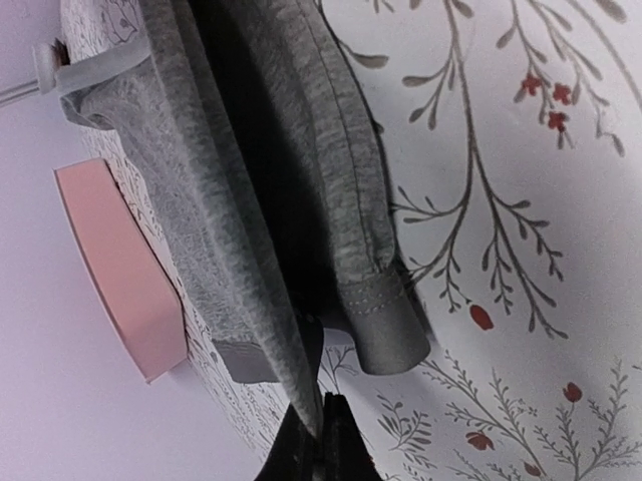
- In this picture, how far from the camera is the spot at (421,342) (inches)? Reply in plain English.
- It's 3.8 inches away.
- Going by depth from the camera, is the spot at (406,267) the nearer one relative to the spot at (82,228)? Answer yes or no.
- yes
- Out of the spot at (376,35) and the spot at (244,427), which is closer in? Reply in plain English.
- The spot at (376,35).
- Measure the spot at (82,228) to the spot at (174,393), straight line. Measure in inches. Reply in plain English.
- Around 13.5 inches, point to point.
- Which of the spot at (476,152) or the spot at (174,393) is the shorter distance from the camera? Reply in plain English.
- The spot at (476,152).
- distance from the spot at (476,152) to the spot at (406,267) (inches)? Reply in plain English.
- I get 1.7 inches.
